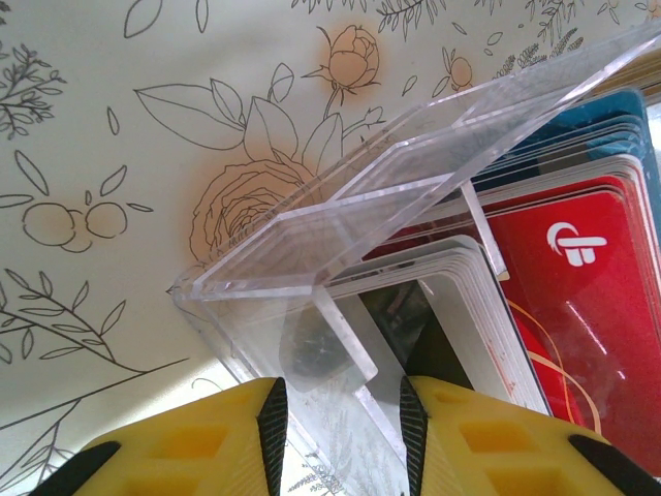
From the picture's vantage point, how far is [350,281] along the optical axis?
0.09 metres

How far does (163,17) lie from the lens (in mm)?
91

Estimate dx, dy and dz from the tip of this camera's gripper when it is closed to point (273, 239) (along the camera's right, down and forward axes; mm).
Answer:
(-17, -37, 7)

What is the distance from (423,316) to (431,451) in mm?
26

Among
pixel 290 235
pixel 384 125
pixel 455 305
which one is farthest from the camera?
pixel 384 125

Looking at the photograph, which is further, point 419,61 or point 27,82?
point 419,61

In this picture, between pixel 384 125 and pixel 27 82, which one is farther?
pixel 384 125

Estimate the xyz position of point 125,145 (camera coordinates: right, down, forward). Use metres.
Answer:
(-0.047, -0.023, 0.090)

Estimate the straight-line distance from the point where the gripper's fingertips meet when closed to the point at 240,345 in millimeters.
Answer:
29

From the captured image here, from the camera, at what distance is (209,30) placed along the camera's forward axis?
0.315 feet

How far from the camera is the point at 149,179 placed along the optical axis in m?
0.09

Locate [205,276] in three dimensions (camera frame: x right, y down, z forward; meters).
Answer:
(-0.032, 0.007, 0.100)

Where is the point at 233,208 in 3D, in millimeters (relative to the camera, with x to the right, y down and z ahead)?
(-26, -10, 103)

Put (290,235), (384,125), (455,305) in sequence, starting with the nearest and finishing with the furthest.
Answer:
(455,305) → (290,235) → (384,125)

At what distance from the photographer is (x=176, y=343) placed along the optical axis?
9.9 centimetres

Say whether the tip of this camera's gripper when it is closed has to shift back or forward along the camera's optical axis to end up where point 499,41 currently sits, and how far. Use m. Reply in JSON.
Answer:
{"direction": "forward", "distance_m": 0.053}

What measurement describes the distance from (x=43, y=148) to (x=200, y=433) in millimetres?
66

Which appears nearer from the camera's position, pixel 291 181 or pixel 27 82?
pixel 27 82

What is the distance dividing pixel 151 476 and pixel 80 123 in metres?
0.07

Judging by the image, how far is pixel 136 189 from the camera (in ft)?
0.30

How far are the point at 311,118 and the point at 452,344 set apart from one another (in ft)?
0.23

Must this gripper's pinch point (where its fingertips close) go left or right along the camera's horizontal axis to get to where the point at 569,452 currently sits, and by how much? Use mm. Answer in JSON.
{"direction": "right", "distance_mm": 33}

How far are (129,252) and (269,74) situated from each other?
0.06m

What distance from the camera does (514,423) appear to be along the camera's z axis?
0.07 meters

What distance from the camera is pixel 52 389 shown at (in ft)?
0.29

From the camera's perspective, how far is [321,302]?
78mm

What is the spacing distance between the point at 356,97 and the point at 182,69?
49mm
